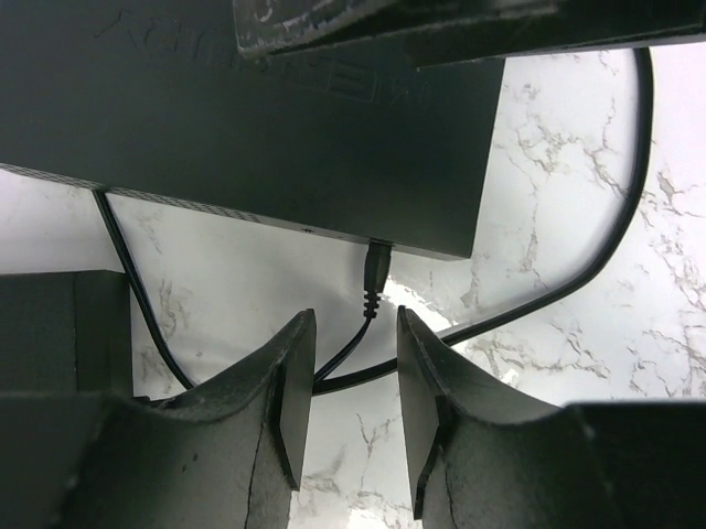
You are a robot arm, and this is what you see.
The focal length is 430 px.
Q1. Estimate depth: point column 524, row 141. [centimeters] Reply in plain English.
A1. Seen from the camera, point column 524, row 141 lies at a depth of 17.1 cm.

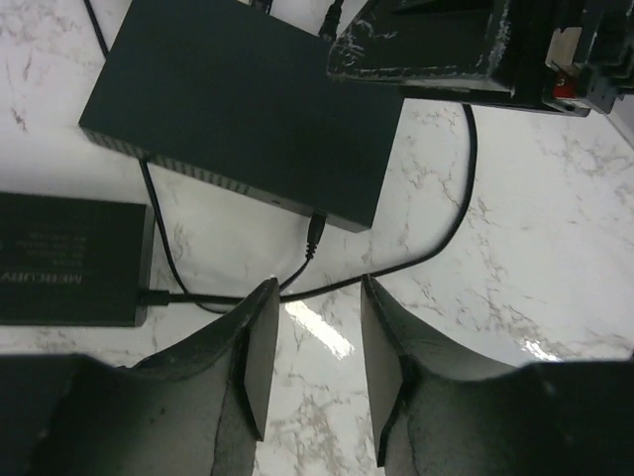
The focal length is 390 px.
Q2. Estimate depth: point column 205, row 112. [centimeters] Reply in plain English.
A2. Seen from the camera, point column 205, row 112 lies at a depth of 20.2 cm.

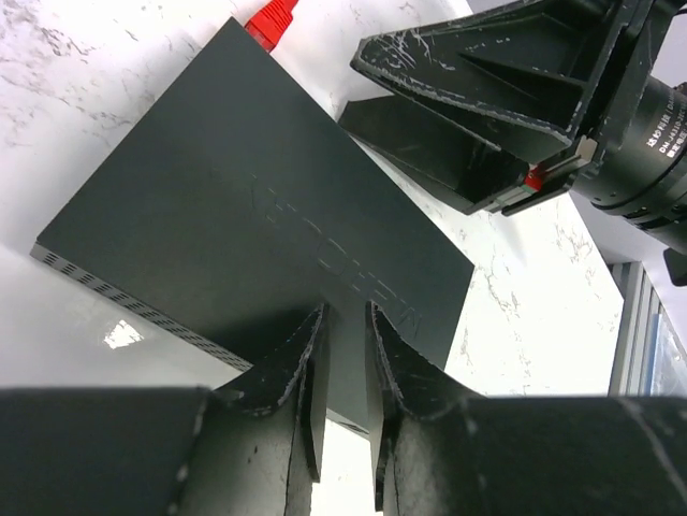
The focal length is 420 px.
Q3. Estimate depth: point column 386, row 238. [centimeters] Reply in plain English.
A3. Seen from the camera, point column 386, row 238 lies at a depth of 18.0 cm.

